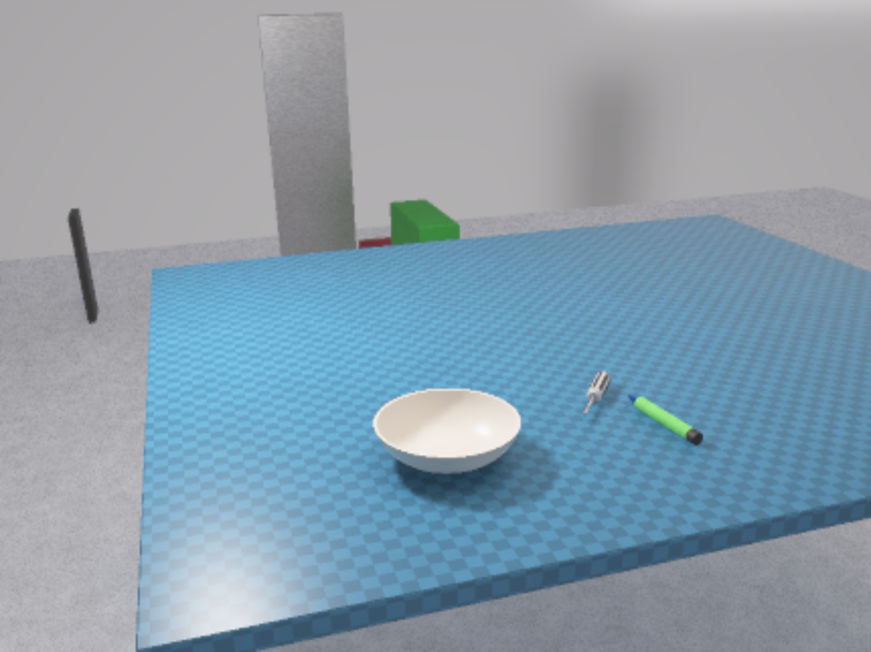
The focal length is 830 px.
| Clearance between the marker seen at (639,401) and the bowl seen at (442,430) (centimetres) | 19 cm |
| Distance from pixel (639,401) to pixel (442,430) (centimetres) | 27 cm |
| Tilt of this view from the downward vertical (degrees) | 69 deg |
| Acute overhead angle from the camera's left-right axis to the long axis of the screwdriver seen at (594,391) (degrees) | 68 deg |
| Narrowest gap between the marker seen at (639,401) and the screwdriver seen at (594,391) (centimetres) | 3 cm |
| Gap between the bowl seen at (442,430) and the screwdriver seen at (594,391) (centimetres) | 11 cm |
